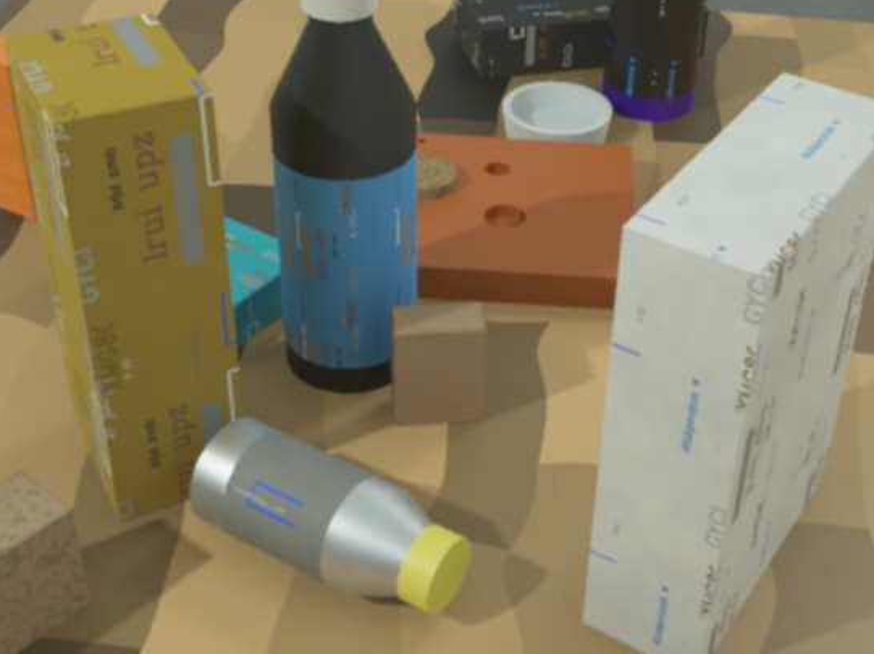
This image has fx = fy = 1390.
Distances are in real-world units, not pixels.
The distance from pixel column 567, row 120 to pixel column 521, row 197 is 12 cm.
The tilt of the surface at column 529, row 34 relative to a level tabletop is 89 degrees.
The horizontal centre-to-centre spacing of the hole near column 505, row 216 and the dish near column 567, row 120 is 13 cm.
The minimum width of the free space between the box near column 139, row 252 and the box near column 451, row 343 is 7 cm.
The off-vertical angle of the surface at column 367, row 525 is 56 degrees.
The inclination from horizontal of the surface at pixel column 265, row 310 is 90 degrees.
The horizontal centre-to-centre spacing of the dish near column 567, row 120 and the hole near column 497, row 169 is 8 cm.
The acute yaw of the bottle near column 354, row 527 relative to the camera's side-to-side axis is 33 degrees.
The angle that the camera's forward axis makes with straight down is 52 degrees.
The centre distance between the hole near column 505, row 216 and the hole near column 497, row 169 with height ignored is 5 cm.
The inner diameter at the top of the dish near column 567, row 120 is 6 cm.
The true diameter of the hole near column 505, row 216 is 2 cm.
